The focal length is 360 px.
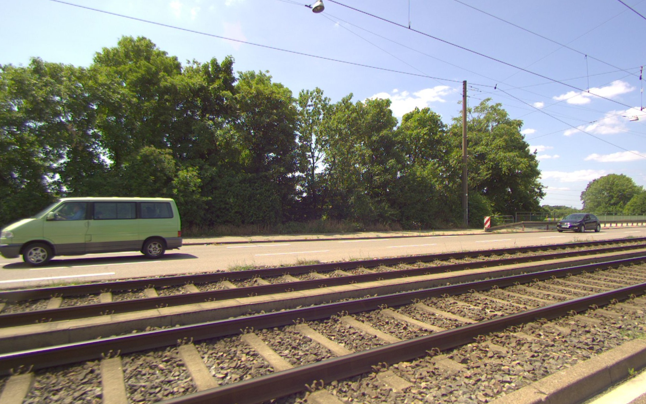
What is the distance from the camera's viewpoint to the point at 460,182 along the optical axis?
31142 millimetres

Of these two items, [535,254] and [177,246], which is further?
[177,246]

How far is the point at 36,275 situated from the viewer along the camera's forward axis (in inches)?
303

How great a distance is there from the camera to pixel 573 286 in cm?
672

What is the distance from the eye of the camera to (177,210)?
1230 centimetres

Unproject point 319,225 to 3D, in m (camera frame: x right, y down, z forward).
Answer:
(-0.26, 1.49, 23.67)

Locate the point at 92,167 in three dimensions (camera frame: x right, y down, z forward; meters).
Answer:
(-11.96, -1.70, 18.43)

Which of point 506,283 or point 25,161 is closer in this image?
point 506,283

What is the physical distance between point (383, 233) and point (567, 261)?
12115 millimetres

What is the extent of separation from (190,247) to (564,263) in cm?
1079

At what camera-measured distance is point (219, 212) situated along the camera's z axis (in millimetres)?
21301

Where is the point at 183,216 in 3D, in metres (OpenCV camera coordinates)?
(-4.55, 0.45, 11.68)

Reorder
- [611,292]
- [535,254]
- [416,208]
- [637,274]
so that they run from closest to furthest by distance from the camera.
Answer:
[611,292] < [637,274] < [535,254] < [416,208]

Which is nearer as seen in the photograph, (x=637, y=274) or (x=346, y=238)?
(x=637, y=274)

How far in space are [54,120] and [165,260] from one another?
43.6 feet

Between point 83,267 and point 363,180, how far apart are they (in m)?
23.0

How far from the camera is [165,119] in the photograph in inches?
962

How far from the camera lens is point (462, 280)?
7.02m

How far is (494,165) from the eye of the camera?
115ft

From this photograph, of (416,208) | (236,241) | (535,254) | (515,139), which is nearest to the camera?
(535,254)

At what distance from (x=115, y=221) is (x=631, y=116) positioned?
37.5 meters

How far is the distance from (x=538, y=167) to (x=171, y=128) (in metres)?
34.5

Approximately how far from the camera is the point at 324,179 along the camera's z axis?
30.0 metres
